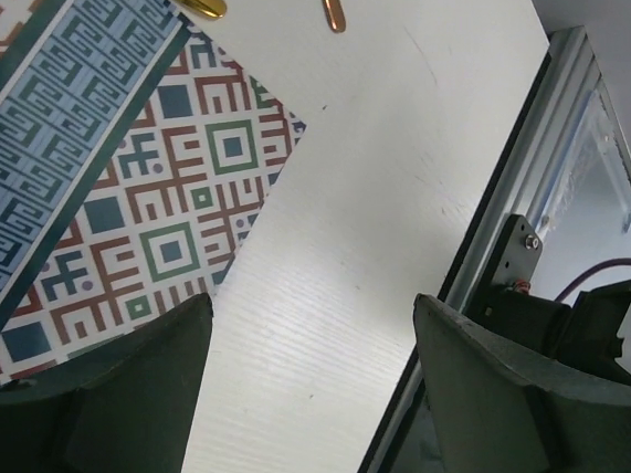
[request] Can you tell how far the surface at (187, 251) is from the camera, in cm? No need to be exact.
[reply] 22 cm
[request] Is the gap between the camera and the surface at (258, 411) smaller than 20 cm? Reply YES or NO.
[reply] NO
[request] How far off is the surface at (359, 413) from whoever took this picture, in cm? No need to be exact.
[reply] 32 cm
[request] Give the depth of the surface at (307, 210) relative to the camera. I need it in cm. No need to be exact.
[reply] 26 cm
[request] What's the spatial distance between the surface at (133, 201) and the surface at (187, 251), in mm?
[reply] 36 mm
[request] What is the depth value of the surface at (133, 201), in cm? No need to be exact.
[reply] 20 cm
